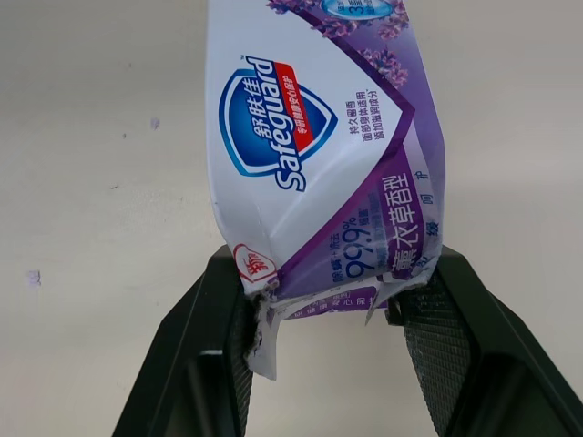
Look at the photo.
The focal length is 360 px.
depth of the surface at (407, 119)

Roughly 7.5 centimetres.

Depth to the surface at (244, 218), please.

Somewhere near 6.8 centimetres.

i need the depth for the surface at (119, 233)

Around 15.2 centimetres.

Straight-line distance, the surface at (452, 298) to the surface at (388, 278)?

They're about 1.2 centimetres apart.

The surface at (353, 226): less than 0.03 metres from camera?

No

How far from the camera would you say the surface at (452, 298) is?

That's 6.7 centimetres.

